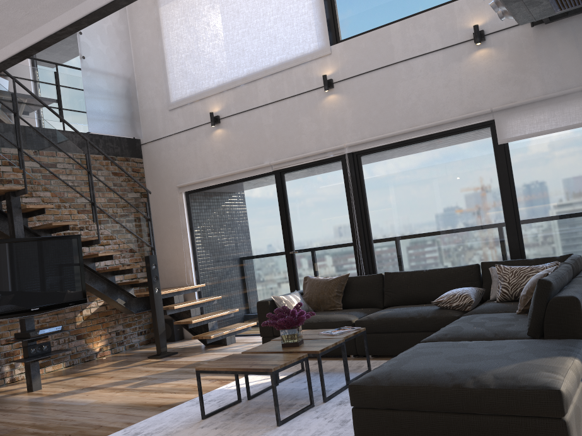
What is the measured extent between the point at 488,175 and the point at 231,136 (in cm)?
326

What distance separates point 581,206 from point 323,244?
2.76m

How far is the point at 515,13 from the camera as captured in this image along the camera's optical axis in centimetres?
392

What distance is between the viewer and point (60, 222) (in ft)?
19.3

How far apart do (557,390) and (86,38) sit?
23.8 ft

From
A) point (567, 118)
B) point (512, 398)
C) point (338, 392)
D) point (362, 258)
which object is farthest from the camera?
point (362, 258)

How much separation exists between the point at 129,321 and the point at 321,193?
3.19m

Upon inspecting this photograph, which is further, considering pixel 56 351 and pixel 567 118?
pixel 56 351

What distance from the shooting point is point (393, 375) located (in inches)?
109

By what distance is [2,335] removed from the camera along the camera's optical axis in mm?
6090

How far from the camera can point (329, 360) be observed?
5059 millimetres

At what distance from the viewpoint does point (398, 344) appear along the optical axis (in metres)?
4.78

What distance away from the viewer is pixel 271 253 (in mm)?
7063

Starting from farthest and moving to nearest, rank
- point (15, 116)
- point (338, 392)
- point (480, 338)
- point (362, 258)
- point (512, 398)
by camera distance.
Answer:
point (362, 258) > point (15, 116) > point (338, 392) > point (480, 338) > point (512, 398)

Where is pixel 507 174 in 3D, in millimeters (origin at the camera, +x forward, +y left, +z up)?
(5484, -2108, 427)

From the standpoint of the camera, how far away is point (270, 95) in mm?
6921

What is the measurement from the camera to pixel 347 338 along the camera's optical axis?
165 inches

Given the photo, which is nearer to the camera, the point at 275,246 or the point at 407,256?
the point at 407,256

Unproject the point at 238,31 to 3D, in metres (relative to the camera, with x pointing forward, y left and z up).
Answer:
(7.15, 0.68, 2.38)

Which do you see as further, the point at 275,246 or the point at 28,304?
the point at 275,246

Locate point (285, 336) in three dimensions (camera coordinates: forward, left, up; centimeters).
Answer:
(404, 4, -86)

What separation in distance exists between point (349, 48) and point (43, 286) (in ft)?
13.6

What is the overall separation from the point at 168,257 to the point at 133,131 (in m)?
1.88
